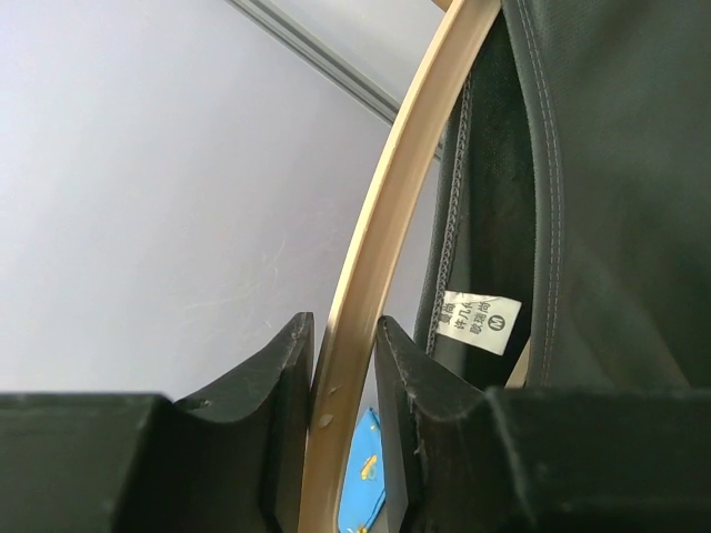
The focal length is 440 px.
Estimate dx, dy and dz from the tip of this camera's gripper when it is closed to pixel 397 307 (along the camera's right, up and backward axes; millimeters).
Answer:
(97, -53, -717)

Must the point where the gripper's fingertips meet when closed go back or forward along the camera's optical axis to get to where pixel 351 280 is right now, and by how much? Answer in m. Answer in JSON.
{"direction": "back", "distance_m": 0.021}

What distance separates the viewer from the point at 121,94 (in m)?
0.61

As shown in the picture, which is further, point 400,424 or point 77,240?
point 77,240

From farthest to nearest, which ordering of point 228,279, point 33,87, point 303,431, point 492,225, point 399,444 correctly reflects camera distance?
point 228,279, point 33,87, point 492,225, point 303,431, point 399,444

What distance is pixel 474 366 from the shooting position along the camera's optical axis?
6.61 inches

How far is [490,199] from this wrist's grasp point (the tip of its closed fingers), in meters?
0.07

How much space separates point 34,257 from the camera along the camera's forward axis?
59.5cm

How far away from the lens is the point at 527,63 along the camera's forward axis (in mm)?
139

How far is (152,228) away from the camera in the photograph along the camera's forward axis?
655 mm

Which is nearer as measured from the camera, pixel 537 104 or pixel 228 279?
pixel 537 104

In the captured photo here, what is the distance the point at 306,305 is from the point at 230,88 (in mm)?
379

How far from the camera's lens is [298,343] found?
0.366 ft

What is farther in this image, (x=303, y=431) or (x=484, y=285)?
(x=484, y=285)

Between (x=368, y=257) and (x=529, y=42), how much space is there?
86mm

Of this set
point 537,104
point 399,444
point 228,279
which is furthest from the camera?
point 228,279

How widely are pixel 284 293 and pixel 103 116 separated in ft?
1.25

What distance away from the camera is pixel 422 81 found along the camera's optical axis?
12.9 centimetres

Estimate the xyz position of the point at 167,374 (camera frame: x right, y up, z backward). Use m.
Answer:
(-0.293, -0.166, -0.698)

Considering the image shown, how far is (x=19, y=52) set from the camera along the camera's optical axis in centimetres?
55.2

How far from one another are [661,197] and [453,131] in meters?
0.10

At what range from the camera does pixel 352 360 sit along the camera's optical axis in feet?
0.42

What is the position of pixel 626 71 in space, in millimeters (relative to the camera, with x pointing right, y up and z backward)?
(102, 74, -159)

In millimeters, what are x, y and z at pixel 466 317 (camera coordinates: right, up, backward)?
(44, -17, -165)

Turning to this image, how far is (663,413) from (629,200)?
0.18 metres

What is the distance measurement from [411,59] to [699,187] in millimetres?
531

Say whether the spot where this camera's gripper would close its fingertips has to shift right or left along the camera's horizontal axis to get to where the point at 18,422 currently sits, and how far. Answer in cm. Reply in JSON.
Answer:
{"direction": "left", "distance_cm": 2.3}
